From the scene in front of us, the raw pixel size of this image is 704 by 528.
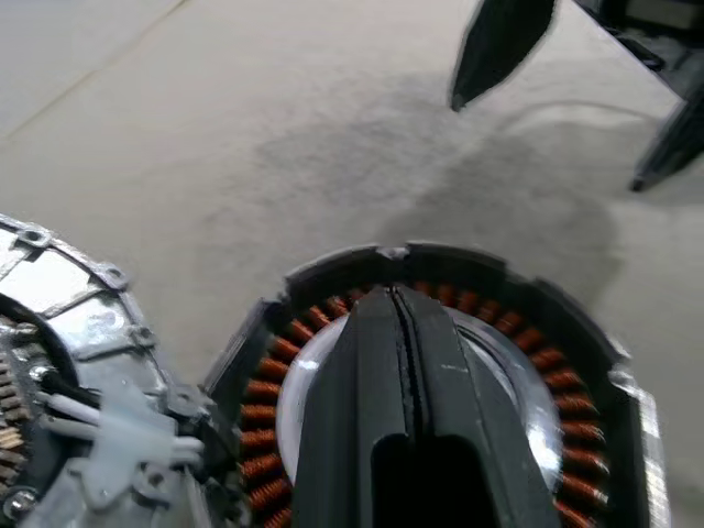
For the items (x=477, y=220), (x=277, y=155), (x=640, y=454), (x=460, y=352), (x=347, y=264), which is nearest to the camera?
(x=460, y=352)

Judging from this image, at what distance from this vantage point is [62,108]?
28.0cm

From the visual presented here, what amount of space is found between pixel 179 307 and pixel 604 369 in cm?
13.0

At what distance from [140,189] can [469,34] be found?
15.8cm

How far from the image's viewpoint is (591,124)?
211 millimetres

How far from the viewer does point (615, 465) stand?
9.1cm

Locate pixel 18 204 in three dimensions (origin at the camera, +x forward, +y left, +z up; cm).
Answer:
(20.7, 16.2, 3.0)

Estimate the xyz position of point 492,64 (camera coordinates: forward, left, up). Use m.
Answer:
(0.142, -0.046, 0.067)

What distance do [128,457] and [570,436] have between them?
0.302 ft

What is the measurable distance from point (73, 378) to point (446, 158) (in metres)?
0.17

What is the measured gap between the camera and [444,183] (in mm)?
189

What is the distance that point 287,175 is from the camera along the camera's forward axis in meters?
0.20

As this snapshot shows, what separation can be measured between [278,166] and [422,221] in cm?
7.9

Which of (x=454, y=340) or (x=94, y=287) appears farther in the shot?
(x=94, y=287)

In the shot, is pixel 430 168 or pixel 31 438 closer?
pixel 31 438

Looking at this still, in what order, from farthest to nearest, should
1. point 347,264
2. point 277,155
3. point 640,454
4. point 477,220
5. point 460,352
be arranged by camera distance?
point 277,155 > point 477,220 > point 347,264 > point 640,454 > point 460,352

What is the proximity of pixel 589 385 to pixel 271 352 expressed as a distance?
0.08 meters

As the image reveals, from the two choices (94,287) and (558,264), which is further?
(558,264)

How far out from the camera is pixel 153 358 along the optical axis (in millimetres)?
100

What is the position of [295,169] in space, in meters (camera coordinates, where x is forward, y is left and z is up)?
(0.206, 0.027, 0.045)

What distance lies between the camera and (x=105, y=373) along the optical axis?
91 mm

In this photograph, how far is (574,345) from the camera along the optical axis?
4.31 inches

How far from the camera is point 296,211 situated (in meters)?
0.18
